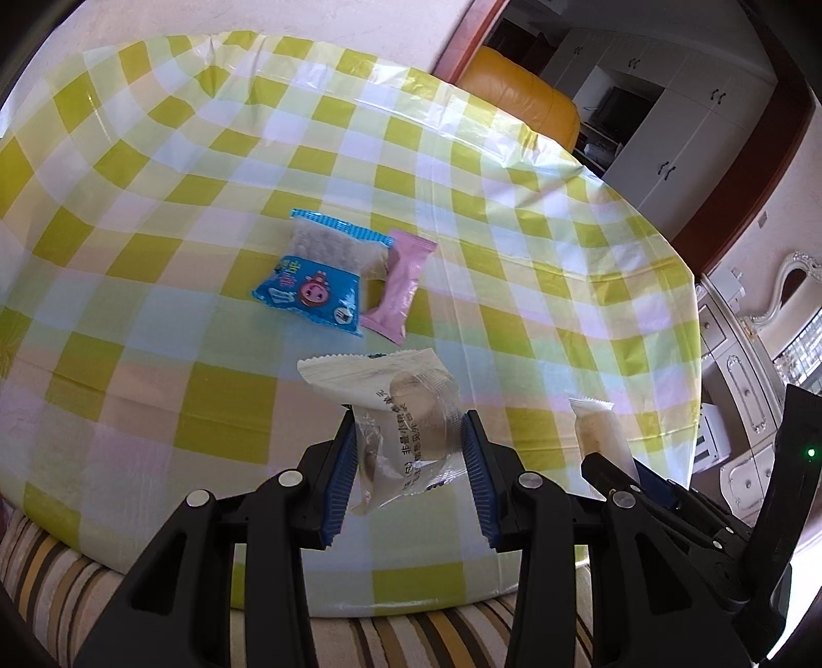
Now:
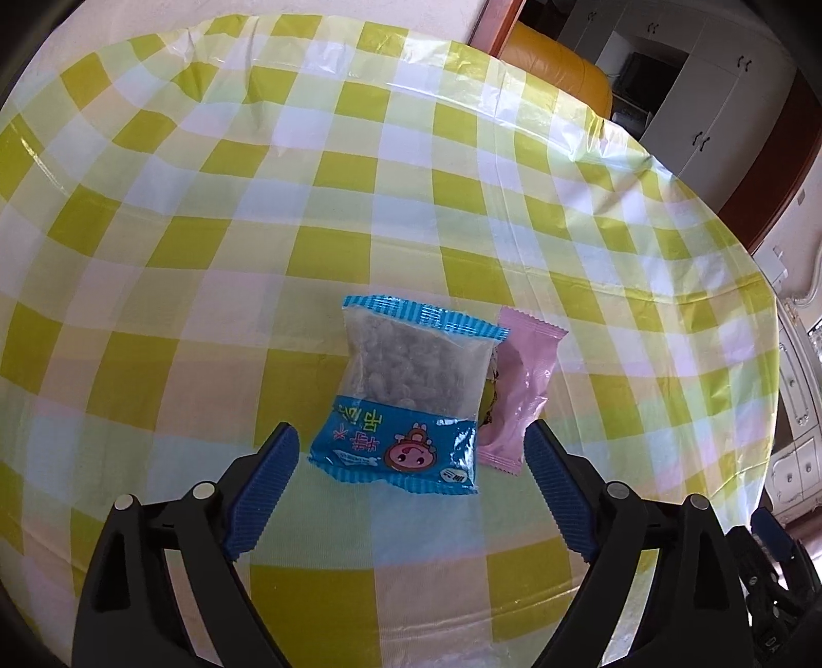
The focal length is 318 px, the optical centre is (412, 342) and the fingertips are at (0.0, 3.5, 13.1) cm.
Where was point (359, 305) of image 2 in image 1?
[300, 216]
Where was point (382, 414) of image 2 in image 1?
[301, 263]
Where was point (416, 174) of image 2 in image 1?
[365, 167]
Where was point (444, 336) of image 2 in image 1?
[349, 236]
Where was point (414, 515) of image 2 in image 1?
[316, 347]
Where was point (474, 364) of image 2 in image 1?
[365, 251]
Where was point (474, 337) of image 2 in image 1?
[370, 240]
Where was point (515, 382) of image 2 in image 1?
[394, 271]
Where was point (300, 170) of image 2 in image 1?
[280, 157]
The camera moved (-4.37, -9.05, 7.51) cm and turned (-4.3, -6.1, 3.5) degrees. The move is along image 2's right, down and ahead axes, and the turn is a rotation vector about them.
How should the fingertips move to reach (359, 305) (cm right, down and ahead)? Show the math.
In image 1: (300, 216)
Lens distortion: too large to triangulate
Estimated depth ≈ 14.1 cm
Right of the camera = (x − centre x) × depth ÷ focal length = (359 − 412) × 14.1 ÷ 318 = -2.3 cm
Down from the camera = (y − centre y) × depth ÷ focal length = (305 − 342) × 14.1 ÷ 318 = -1.6 cm
From the fingertips = (right, down, depth) − fingertips = (-2.3, -1.6, 14.1) − (0.0, 3.5, 13.1) = (-2.3, -5.1, 1.0) cm
Between the fingers? no
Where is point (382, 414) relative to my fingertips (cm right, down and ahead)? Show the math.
In image 1: (301, 263)
Lens distortion: small
Without the rotation = (301, 263) rotated by (4.3, 6.1, -3.5) degrees = (331, 246)
Shift in y = 246 − 414 = -168 px
Pixels from centre = 246 − 342 = -96 px
Depth = (focal length × move down − pixels from centre × move ahead) ÷ shift = (318 × (-9.05) − (-96) × 7.51) ÷ (-168) = (-2877.9 − (-720.96)) ÷ (-168) = -2156.94 ÷ (-168) = 12.8 cm
Right of the camera = (x − centre x) × depth ÷ focal length = (382 − 412) × 12.8 ÷ 318 = -1.2 cm
Down from the camera = (y − centre y) × depth ÷ focal length = (414 − 342) × 12.8 ÷ 318 = 2.9 cm
From the fingertips = (right, down, depth) − fingertips = (-1.2, 2.9, 12.8) − (0.0, 3.5, 13.1) = (-1.2, -0.6, -0.3) cm
Between the fingers? yes
